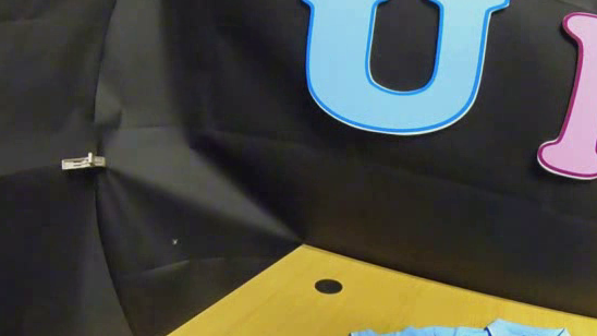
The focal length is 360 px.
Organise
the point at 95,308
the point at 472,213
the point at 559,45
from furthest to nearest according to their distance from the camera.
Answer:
1. the point at 95,308
2. the point at 472,213
3. the point at 559,45

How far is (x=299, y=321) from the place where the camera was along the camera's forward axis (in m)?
0.481

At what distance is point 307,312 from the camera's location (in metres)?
0.506

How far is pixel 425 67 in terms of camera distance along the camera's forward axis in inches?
18.89

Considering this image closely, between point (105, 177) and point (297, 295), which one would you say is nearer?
point (297, 295)

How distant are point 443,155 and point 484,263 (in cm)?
23.6

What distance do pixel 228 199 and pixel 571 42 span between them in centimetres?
71.4

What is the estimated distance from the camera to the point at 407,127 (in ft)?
1.687

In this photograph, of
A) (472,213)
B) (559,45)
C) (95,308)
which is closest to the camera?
(559,45)

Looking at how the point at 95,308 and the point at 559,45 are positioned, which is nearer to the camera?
the point at 559,45

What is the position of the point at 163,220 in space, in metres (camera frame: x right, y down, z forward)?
(-0.299, 0.115, 0.718)

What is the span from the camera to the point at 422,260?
1.963 ft

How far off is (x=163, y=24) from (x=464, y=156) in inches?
27.31

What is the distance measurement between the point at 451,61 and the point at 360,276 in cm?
46.0

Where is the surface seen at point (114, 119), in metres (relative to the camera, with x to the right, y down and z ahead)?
(-0.395, -0.134, 0.669)

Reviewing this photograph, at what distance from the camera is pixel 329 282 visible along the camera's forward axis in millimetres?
601

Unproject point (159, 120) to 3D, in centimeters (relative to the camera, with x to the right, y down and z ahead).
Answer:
(-30.3, -12.6, 71.1)

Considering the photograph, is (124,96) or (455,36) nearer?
(455,36)

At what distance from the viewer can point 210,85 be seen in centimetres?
69.9

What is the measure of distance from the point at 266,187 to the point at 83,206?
1.290 ft

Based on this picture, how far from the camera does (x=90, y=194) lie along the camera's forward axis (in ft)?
2.068

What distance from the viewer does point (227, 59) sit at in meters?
0.662

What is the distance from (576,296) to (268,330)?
21.63 inches
